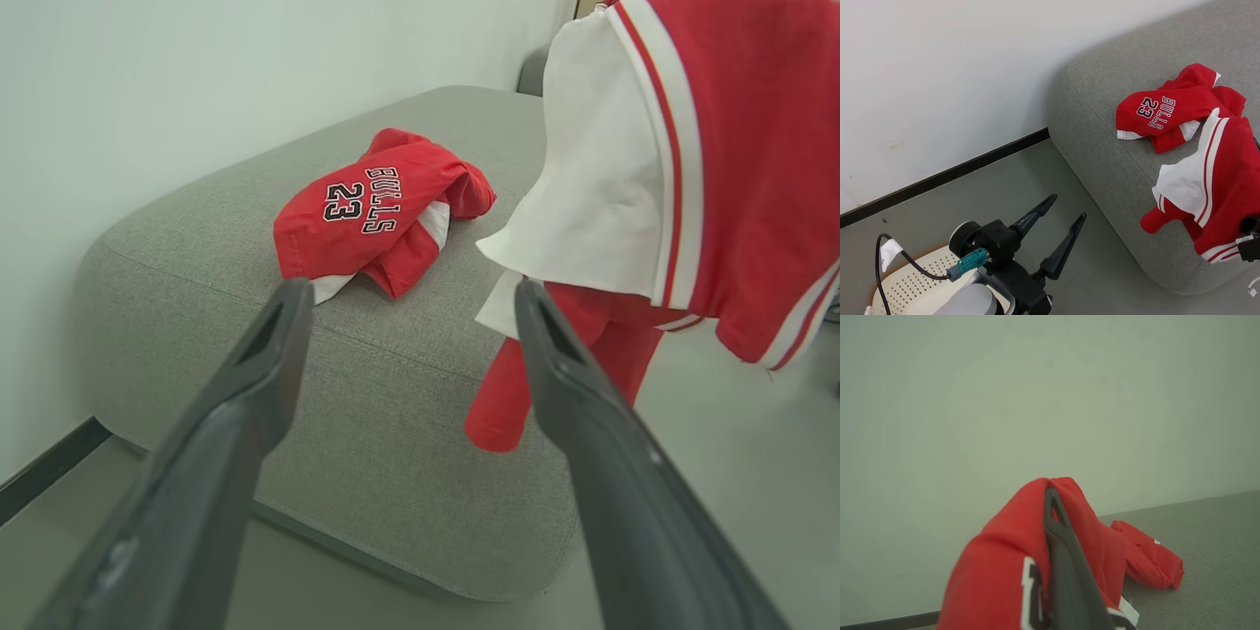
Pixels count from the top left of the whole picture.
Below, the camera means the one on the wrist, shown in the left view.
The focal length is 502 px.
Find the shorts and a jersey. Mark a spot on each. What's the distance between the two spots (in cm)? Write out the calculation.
Shorts: pixel (729, 151), depth ≈ 20.1 cm
Jersey: pixel (365, 213), depth ≈ 37.8 cm
Difference across the image ≈ 16.3 cm
Depth difference = 37.8 - 20.1 = 17.7 cm
Straight-line distance = √(difference across the image² + depth difference²) = √(16.3² + 17.7²) = 24.1 cm
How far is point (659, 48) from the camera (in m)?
0.205
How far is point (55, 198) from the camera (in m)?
0.484
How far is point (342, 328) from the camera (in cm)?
40.5
